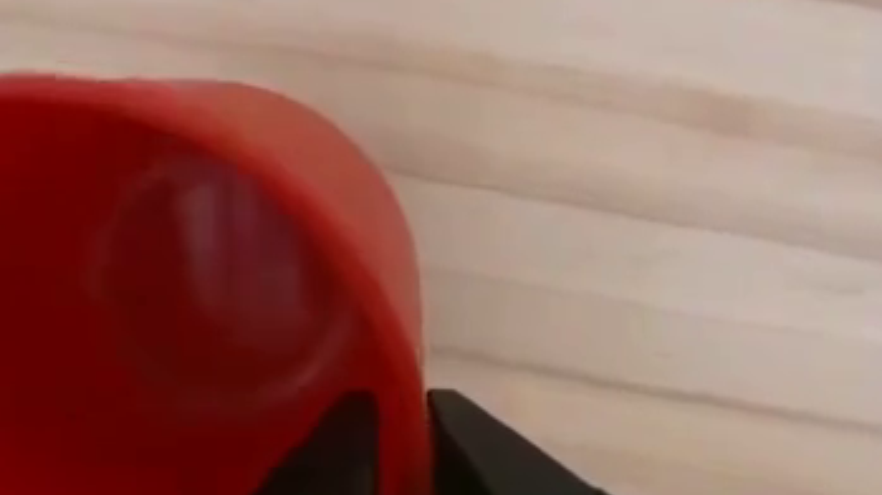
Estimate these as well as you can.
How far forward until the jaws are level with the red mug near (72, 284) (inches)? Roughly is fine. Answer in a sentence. Depth-wise, along the approach, the red mug near (72, 284) lies in front of the fingers by 2 in.
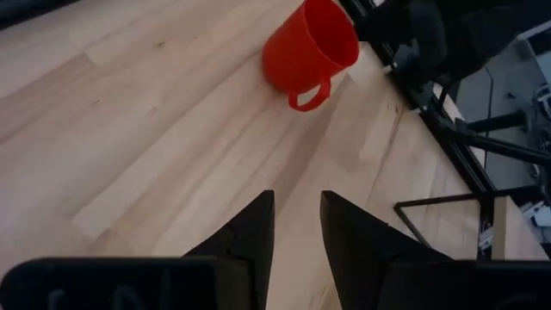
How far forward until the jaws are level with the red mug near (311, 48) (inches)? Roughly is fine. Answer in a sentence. Depth-wise, along the approach, the red mug near (311, 48) lies in front of the fingers by 8 in.
